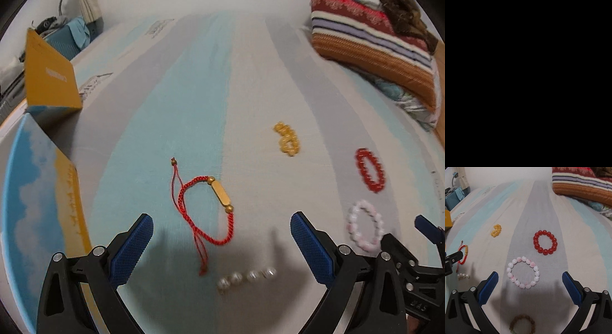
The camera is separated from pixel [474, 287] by 2.5 inches.
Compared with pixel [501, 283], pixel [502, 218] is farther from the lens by 5.2 inches.
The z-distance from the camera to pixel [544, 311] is 4.8 inches.
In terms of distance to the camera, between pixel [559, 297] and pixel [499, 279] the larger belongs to pixel [499, 279].
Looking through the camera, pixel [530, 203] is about 14.6 inches away.
